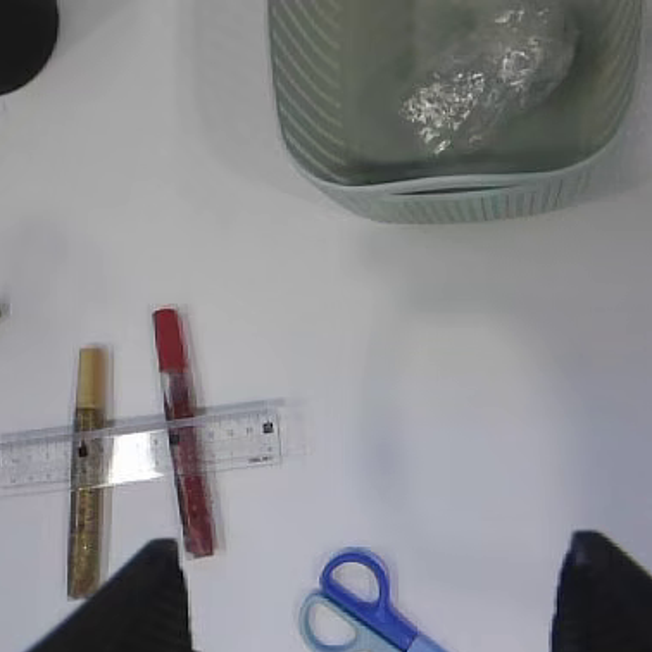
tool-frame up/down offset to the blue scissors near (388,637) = down by 8.1 inches
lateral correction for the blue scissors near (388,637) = right
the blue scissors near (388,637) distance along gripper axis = 8.7 inches
